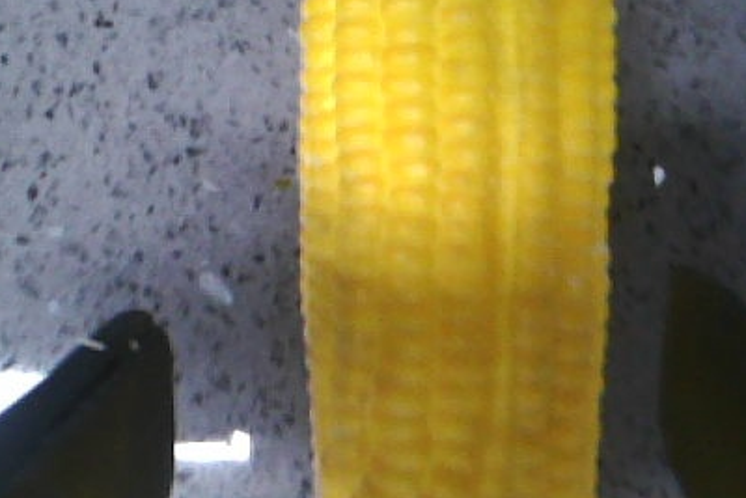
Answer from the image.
How much up or down, in tool terms, separates the jaws' aim from the corn at (459,94)? [cm] A rough figure will do.
3 centimeters up
Question for the scene: gripper goes 6 centimeters ahead in its facing direction — is the corn at (459,94) still beyond it? (Y/N)
N
